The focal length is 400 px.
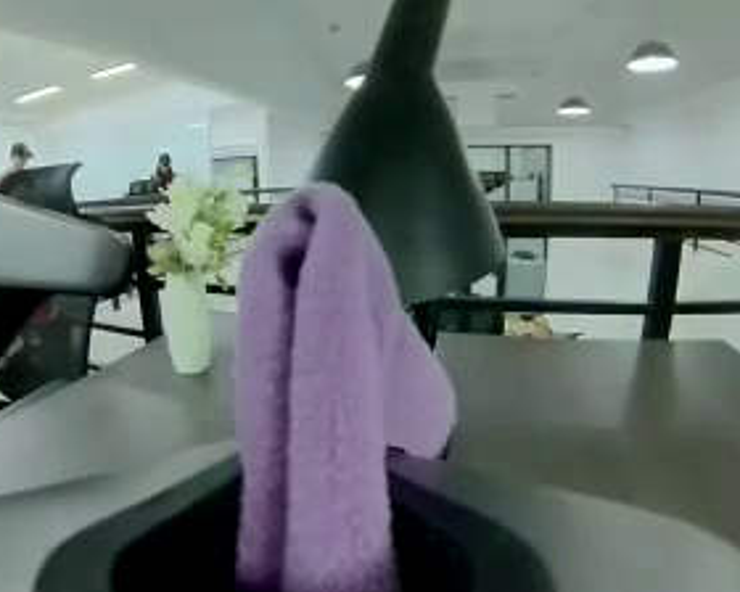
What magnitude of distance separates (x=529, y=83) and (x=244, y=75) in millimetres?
4283

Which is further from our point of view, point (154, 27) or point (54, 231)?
point (154, 27)

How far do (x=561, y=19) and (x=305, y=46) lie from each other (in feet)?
10.25

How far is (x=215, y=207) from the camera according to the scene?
1.829 feet

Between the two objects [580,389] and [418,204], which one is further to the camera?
[580,389]

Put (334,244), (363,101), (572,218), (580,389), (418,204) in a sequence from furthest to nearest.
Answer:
(572,218) > (580,389) > (363,101) > (418,204) > (334,244)

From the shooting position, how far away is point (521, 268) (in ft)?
24.76

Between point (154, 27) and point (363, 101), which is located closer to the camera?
point (363, 101)

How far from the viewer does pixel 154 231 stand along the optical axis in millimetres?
1067

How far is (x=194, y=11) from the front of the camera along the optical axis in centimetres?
260.2

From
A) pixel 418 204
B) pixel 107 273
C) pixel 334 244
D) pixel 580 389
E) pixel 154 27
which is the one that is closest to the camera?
pixel 334 244

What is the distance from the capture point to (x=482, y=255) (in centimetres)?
19.9

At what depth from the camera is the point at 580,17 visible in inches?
150.61

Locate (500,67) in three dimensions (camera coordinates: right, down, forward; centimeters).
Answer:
(201.7, -327.1, 523.4)

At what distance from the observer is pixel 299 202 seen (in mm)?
100

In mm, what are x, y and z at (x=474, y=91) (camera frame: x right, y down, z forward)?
(1676, -3068, 5599)

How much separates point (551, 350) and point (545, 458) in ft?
1.20

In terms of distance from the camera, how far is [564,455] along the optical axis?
0.46m

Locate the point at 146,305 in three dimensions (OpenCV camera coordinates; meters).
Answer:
(-0.711, 0.044, 1.156)

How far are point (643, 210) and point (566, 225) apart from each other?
18.1cm

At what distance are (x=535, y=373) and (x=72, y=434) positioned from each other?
2.353 ft

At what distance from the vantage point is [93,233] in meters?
0.12

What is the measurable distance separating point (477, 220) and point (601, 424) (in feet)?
1.51
